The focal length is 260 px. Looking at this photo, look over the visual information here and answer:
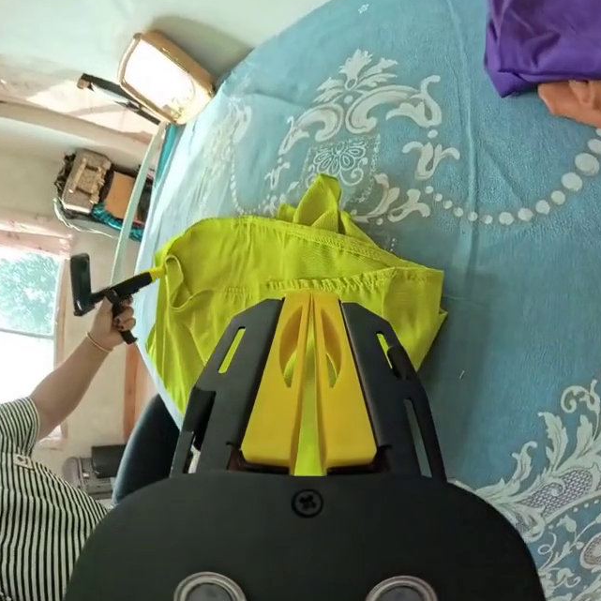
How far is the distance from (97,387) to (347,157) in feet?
15.44

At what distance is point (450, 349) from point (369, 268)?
0.10 metres

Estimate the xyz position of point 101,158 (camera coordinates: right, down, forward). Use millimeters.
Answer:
(-2043, -1434, 1998)

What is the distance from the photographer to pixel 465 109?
20.4 cm

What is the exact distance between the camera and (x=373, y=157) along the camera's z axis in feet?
0.95

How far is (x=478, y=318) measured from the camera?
0.620ft

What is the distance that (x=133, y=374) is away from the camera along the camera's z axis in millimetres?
3669

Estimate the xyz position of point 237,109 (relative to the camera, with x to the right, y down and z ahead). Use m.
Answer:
(-0.184, -0.546, 0.624)

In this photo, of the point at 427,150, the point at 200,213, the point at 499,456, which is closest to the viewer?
the point at 499,456

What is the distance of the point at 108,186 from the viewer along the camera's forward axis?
2.23m

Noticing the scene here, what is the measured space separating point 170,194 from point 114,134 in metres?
1.81

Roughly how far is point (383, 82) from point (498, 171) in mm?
224

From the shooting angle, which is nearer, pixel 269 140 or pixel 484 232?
pixel 484 232

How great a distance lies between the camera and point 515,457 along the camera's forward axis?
0.14 m

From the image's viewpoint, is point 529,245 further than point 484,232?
No

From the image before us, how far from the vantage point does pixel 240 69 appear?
2.247 feet

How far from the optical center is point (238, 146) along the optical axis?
57.0 cm

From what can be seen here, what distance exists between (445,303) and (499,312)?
0.159 ft

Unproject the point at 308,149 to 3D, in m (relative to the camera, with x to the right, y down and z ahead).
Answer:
(0.012, -0.241, 0.379)

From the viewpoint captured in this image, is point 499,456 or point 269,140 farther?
point 269,140

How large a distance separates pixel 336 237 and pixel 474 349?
16.8 centimetres

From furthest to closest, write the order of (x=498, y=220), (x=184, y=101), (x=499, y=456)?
1. (x=184, y=101)
2. (x=498, y=220)
3. (x=499, y=456)

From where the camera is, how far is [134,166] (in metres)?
2.32
